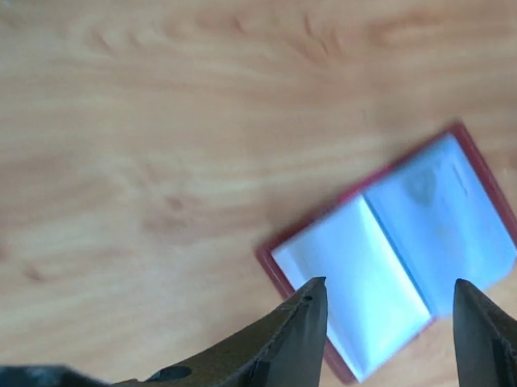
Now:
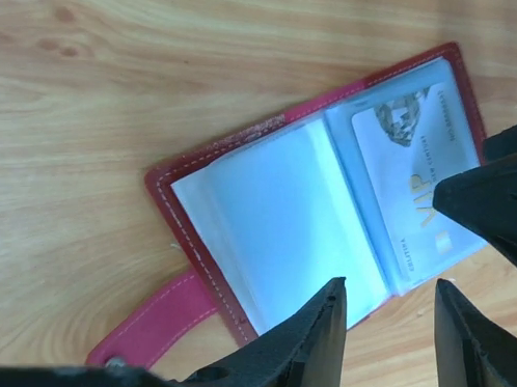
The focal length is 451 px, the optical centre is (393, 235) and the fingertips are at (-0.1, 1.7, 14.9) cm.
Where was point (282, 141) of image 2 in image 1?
[339, 216]
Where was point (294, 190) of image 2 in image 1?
[350, 250]
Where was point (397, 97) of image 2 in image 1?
[416, 172]
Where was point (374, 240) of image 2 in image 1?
[413, 274]
